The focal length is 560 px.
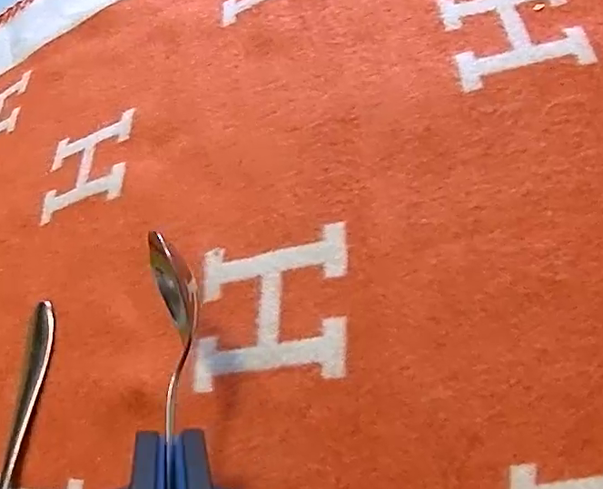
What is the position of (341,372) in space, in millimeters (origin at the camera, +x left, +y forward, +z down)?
(-11, 141, 33)

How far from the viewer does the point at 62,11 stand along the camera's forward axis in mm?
293

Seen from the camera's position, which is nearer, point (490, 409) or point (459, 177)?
point (490, 409)

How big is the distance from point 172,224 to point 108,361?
5.1 centimetres

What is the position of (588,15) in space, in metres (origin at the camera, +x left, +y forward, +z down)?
(-0.097, 0.154, -0.075)

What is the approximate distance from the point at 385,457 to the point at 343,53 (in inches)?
5.15

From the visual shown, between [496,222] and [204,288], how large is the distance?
0.089 metres

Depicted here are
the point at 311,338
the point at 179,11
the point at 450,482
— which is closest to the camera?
the point at 450,482

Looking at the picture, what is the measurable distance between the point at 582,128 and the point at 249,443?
0.128 m

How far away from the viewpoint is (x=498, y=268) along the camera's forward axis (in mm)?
137

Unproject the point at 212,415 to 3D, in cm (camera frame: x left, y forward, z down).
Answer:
(2.4, 15.0, 4.8)

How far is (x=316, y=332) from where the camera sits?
149mm

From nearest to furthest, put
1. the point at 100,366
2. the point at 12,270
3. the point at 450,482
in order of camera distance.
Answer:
the point at 450,482 < the point at 100,366 < the point at 12,270

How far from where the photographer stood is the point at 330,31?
0.634ft

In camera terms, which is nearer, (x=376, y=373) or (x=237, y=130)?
(x=376, y=373)

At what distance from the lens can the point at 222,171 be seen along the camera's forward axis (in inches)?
7.32

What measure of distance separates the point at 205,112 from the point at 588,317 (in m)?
0.147

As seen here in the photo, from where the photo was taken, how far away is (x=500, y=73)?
15.8 centimetres

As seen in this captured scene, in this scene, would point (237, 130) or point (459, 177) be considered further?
point (237, 130)

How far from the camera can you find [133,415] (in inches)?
6.30

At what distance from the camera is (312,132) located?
17.7 centimetres

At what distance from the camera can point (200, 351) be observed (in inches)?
6.30

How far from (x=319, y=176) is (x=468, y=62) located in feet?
0.201
